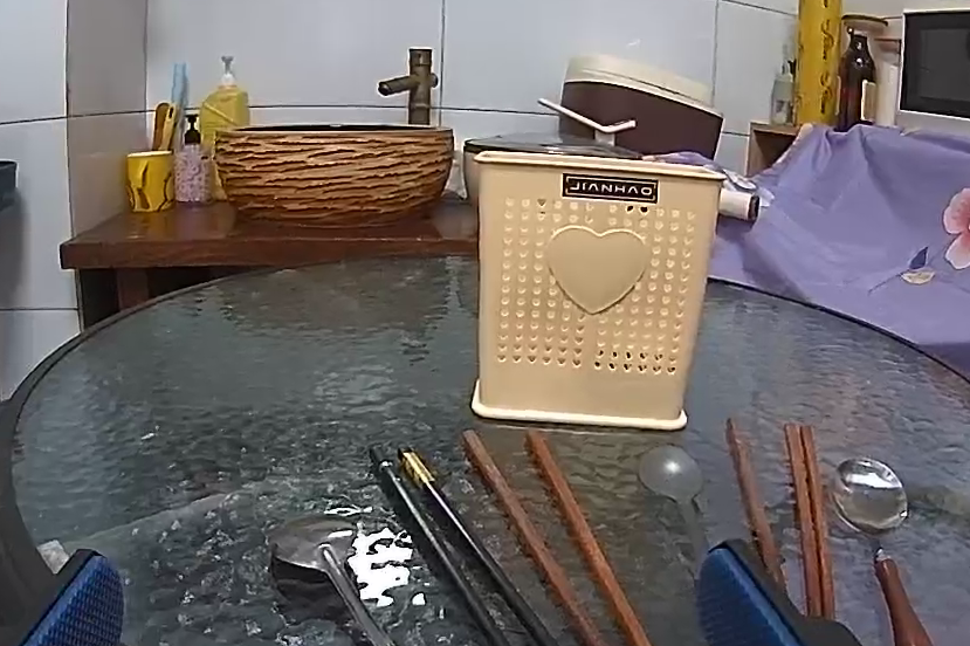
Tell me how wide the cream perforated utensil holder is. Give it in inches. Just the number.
5.2

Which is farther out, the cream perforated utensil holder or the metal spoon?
cream perforated utensil holder

